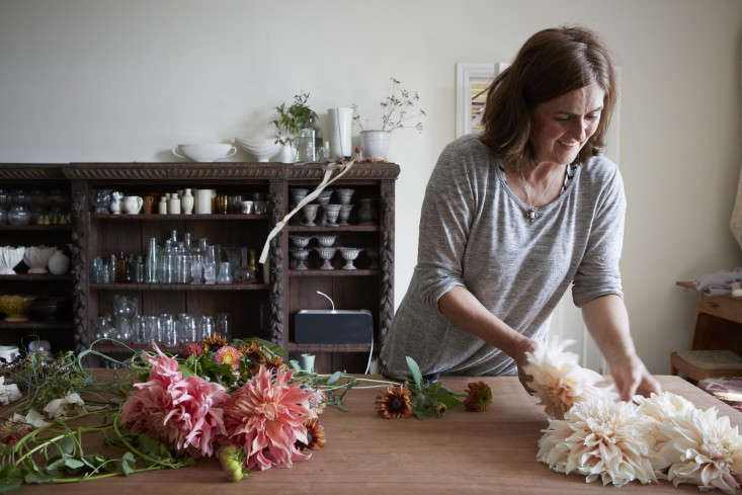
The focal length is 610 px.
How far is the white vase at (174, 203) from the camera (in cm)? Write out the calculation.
Endpoints: (174, 192), (174, 214)
Real size: about 12.8 cm
Size in the image = 214 - 192 = 22 px
Distance = focal length * real size / size in the image = 610 * 12.8 / 22 = 354.9 cm
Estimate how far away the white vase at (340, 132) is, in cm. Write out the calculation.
Endpoints: (340, 106), (340, 158)
Real size: about 30.4 cm
Size in the image = 158 - 106 = 52 px
Distance = focal length * real size / size in the image = 610 * 30.4 / 52 = 356.6 cm
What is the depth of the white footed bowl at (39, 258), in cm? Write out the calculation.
Endpoints: (24, 250), (56, 250)
Real size: about 19.0 cm
Size in the image = 56 - 24 = 32 px
Distance = focal length * real size / size in the image = 610 * 19.0 / 32 = 362.2 cm
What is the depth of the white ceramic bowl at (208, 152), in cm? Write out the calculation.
Endpoints: (171, 152), (235, 152)
Real size: about 37.2 cm
Size in the image = 235 - 171 = 64 px
Distance = focal length * real size / size in the image = 610 * 37.2 / 64 = 354.6 cm
